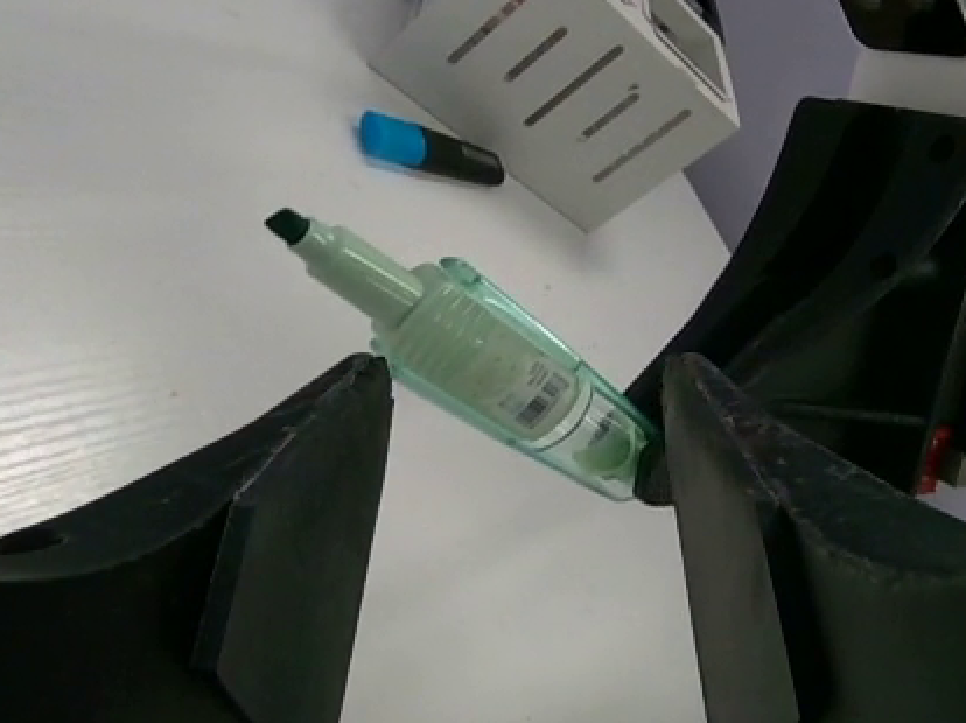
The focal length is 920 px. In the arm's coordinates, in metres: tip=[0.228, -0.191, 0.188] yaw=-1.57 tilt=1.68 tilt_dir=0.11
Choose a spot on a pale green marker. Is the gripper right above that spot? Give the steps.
Pale green marker: pixel (456, 339)
Where the gripper would land: (37, 703)
Gap right in the picture ≈ 0.001 m
Gap up in the picture ≈ 0.021 m
Picture right, in the arm's axes = (cos(yaw), sin(yaw)) = (cos(-1.57), sin(-1.57)) = (0.001, -1.000)
Picture up, in the arm's axes = (-sin(yaw), cos(yaw)) = (1.000, 0.001)
Move = gap right × picture right + gap up × picture up = 0.001 × (0.001, -1.000) + 0.021 × (1.000, 0.001) = (0.021, -0.001) m
Goal = tip + move = (0.228, -0.191) + (0.021, -0.001) = (0.249, -0.192) m
Length of the move = √(0.021² + (-0.001)²) = 0.021 m
Lined up (within 0.02 m)? 0.021 ≥ 0.02, so no
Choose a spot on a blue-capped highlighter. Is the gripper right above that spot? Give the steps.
Blue-capped highlighter: pixel (409, 145)
Where the gripper would land: (37, 703)
Gap right in the picture ≈ 0.065 m
Gap up in the picture ≈ 0.303 m
Picture right, in the arm's axes = (cos(yaw), sin(yaw)) = (cos(-1.57), sin(-1.57)) = (0.001, -1.000)
Picture up, in the arm's axes = (-sin(yaw), cos(yaw)) = (1.000, 0.001)
Move = gap right × picture right + gap up × picture up = 0.065 × (0.001, -1.000) + 0.303 × (1.000, 0.001) = (0.303, -0.065) m
Goal = tip + move = (0.228, -0.191) + (0.303, -0.065) = (0.531, -0.256) m
Length of the move = √(0.303² + (-0.065)²) = 0.310 m
Lined up (within 0.02 m)? 0.310 ≥ 0.02, so no
